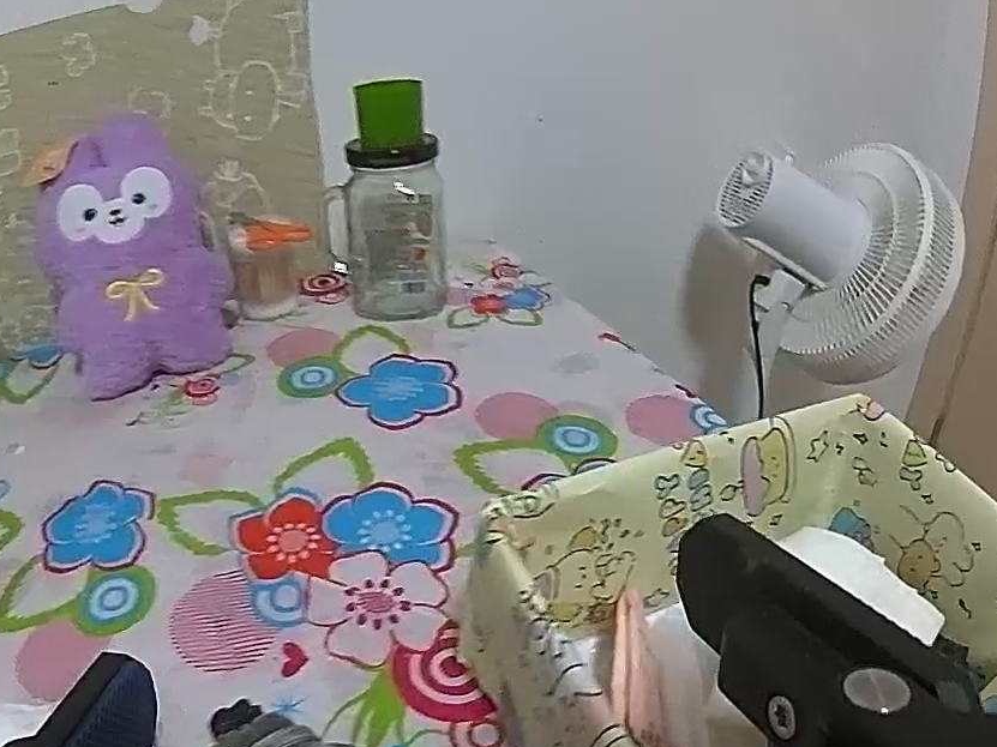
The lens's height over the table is 10 in.
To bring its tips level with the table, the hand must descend 6 in.
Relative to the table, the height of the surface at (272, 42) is 9 in.
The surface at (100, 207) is 5 in above the table.
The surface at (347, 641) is 0 in above the table.
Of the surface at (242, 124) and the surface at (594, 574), the surface at (242, 124) is higher.
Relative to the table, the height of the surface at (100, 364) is 1 in.
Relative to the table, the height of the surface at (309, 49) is 8 in.
